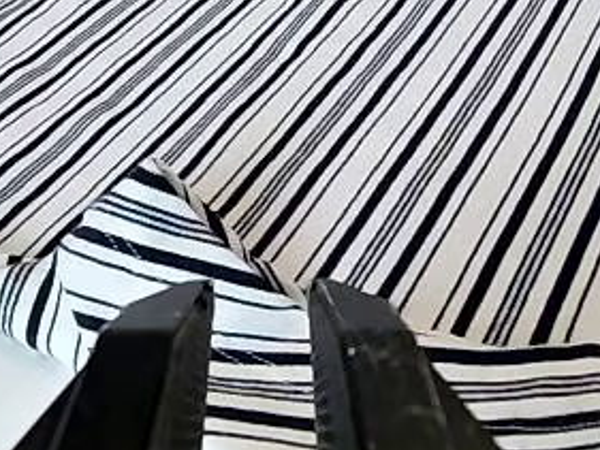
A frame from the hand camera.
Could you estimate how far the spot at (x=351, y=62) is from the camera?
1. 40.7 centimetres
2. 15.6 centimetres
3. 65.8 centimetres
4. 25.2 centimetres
4
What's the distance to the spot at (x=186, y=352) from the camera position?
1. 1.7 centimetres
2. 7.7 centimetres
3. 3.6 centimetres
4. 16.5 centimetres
2
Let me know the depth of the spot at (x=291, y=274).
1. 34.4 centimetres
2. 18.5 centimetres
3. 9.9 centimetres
2
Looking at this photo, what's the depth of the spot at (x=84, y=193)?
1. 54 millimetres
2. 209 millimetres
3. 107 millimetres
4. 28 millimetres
2
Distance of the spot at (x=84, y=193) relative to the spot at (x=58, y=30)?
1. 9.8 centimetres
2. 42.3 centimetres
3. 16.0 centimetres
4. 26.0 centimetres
1
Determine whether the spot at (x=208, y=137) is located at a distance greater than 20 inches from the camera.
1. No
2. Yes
1
